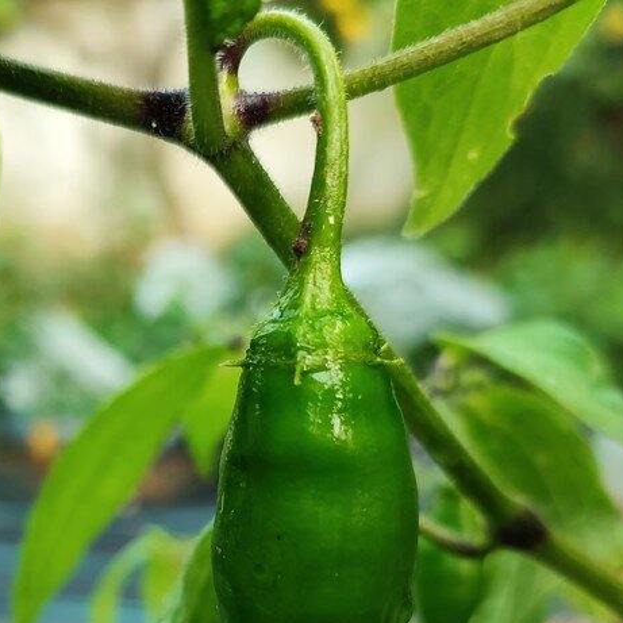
The vector from the green pepper located at (311,510) to the pepper stem located at (326,130) has a length of 1.4 inches.
The green pepper located at (311,510) lies at roughly 5.8 inches from the camera.
